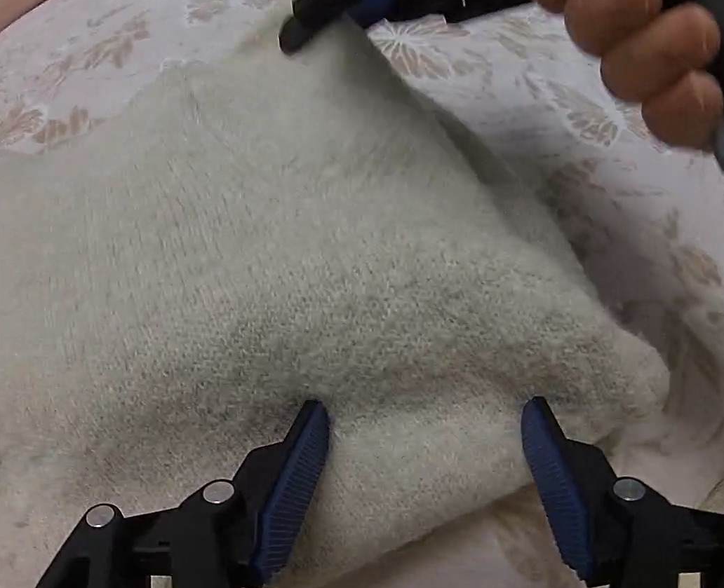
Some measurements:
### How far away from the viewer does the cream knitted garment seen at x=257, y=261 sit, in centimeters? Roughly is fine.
13 centimeters

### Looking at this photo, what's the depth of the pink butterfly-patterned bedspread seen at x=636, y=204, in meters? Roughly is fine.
0.21 meters

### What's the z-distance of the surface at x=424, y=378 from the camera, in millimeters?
119 millimeters

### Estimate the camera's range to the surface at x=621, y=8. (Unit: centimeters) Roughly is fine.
7 centimeters

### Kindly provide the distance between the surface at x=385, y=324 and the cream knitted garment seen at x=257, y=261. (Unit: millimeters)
43 millimeters

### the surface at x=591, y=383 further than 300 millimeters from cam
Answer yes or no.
no

